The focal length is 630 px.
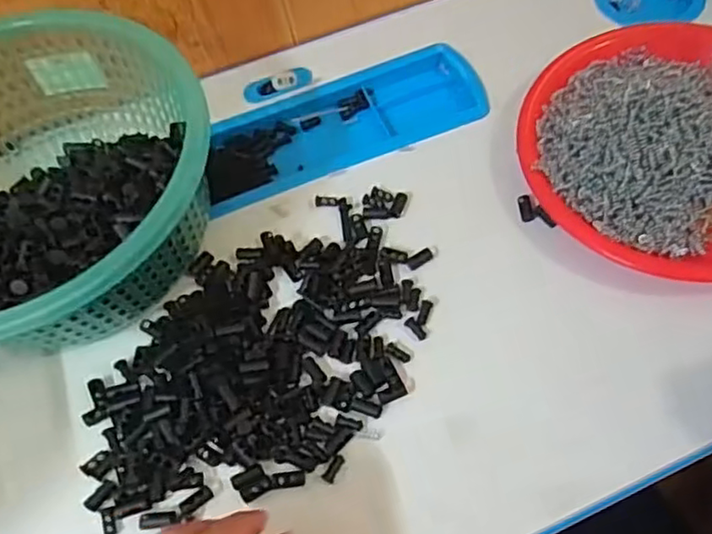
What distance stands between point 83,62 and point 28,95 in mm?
53

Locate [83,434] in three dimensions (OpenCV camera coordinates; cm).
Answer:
(-16.0, 10.3, 40.5)

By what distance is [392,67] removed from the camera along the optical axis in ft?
1.792

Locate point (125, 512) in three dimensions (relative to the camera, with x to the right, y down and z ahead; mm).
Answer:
(-128, 141, 375)

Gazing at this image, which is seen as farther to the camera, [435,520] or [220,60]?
[220,60]

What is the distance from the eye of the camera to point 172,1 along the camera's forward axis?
51.4 cm

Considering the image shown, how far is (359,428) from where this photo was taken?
0.374 meters

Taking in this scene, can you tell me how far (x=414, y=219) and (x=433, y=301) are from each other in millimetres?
69

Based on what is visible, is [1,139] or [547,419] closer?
[547,419]

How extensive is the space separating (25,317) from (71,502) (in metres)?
0.110

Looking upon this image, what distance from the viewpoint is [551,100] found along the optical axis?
0.462 metres

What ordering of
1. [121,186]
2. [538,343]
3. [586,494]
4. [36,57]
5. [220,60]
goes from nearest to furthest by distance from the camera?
[586,494]
[538,343]
[121,186]
[36,57]
[220,60]

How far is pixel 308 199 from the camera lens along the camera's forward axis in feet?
1.552

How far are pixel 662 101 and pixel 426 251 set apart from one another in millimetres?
184

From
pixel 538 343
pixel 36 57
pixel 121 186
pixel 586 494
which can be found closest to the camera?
pixel 586 494

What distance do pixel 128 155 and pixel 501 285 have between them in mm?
261

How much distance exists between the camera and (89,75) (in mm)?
502

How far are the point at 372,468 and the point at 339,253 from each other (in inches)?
5.83

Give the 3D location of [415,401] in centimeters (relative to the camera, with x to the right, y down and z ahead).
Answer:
(3.8, 8.2, 37.8)

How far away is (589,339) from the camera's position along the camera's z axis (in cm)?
37.5

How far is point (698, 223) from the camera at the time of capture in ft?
1.309

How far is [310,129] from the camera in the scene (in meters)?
0.532
